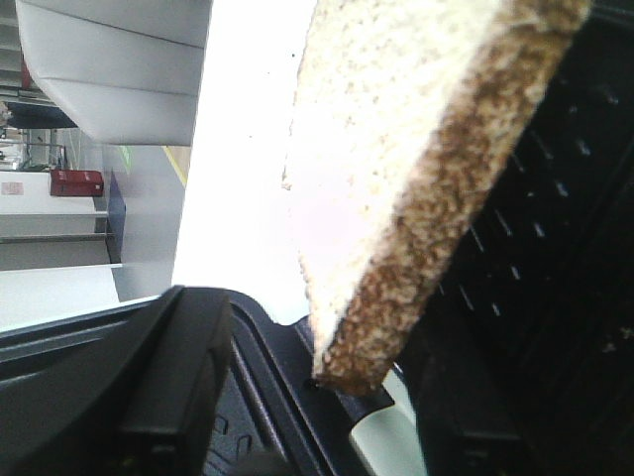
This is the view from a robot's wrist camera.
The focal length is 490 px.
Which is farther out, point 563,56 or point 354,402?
point 354,402
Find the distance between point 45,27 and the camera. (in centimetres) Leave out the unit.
105.8
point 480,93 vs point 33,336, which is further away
point 33,336
